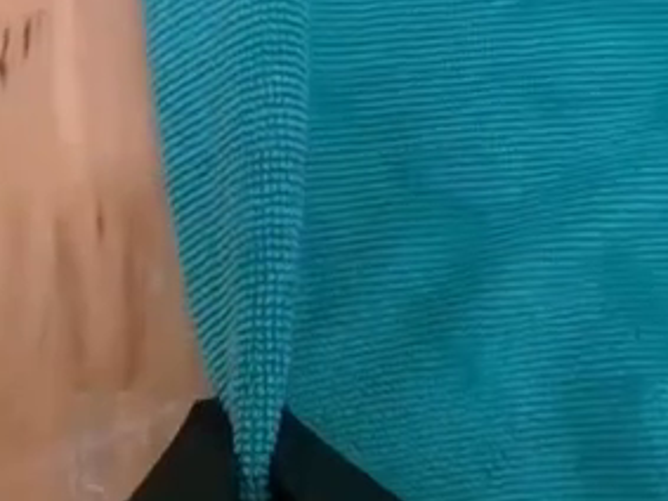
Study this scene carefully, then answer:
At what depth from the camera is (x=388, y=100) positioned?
4.89 inches

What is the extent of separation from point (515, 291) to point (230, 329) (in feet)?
0.14

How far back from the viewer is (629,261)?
12.4 cm

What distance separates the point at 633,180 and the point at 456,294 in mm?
32

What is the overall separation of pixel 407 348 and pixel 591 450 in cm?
3.0

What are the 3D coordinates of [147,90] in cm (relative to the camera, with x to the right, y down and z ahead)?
(-3.2, -2.7, 12.9)

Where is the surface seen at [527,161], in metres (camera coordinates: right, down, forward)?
(0.028, -0.013, 0.125)

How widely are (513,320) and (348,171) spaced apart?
0.108 ft

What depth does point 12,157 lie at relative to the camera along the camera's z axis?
0.412 ft

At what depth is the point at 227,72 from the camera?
0.12 metres

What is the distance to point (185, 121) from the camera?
0.12 meters

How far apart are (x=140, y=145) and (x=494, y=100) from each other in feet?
0.18

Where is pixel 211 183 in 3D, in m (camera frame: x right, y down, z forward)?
(-0.018, -0.010, 0.112)

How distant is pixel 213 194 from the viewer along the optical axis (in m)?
0.11

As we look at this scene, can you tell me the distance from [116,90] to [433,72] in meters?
0.05

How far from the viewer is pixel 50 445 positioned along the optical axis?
11.6 centimetres

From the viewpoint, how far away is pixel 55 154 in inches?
4.96

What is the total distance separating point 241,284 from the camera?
0.10 meters
